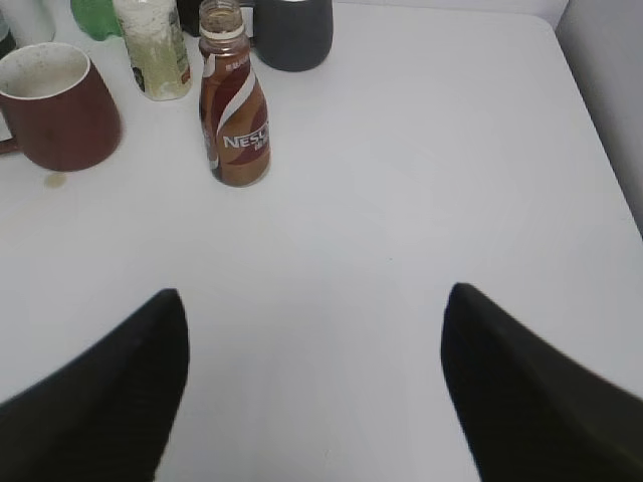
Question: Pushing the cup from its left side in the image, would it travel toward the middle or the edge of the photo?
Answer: The middle.

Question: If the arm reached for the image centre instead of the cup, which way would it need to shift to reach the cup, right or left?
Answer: Left.

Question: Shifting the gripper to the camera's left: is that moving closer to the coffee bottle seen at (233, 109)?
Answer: Yes.

